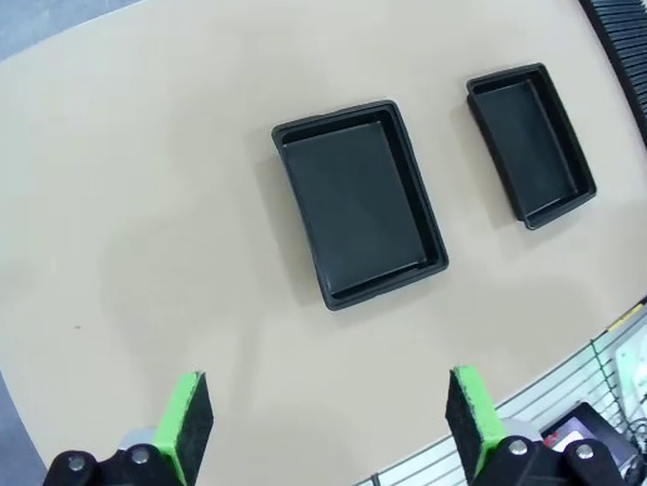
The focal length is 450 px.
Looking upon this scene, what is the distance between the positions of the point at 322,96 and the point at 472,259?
25.0cm

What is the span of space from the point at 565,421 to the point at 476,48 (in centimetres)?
62.4

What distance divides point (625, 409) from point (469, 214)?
0.578m

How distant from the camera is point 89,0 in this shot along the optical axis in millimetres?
1242

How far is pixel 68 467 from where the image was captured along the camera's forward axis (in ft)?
0.284

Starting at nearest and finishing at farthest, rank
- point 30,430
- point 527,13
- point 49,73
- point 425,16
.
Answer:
point 30,430 → point 49,73 → point 425,16 → point 527,13

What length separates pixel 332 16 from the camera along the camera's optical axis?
48.3cm

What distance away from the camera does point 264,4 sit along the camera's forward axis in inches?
18.40

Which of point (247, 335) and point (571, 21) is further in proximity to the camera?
point (571, 21)

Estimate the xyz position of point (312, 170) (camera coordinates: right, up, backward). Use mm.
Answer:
(-11, 76, -465)

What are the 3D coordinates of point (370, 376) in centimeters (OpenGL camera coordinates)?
(5.0, -14.3, -46.5)

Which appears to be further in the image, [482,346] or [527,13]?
[527,13]

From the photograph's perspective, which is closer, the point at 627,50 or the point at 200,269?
the point at 200,269

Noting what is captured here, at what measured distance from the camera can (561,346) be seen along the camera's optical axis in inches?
20.46

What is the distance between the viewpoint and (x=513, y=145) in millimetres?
521

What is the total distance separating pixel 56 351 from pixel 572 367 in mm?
768

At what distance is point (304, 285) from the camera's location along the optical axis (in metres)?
0.457

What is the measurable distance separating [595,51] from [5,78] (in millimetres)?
818

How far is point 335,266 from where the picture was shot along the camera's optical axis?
46.3 cm

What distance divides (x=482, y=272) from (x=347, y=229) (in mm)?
170

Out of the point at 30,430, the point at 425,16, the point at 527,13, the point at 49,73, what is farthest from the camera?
the point at 527,13

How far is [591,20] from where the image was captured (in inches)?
22.60

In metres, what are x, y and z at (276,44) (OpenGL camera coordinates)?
(-0.053, 0.221, -0.467)
